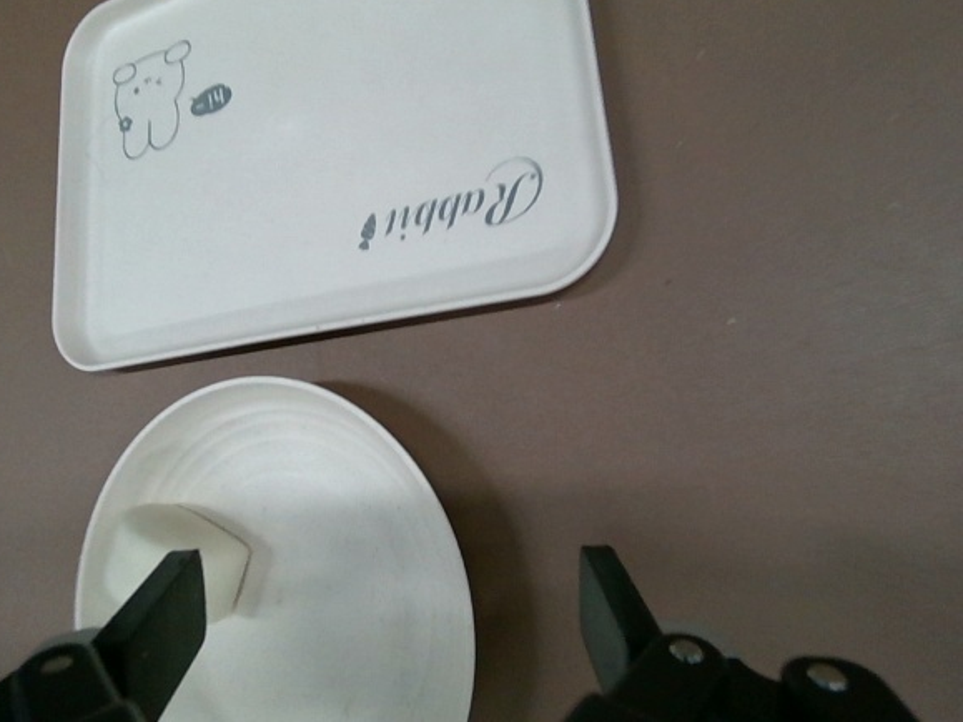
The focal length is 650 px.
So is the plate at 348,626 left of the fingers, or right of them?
From what I can see, left.

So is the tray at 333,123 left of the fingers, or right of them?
From what I can see, left.

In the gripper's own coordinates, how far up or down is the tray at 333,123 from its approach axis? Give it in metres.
Shift 0.139 m up.

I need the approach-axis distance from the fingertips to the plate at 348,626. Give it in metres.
Around 0.094 m forward.

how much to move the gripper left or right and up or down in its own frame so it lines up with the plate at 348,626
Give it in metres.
Move 0.024 m left and 0.077 m down.

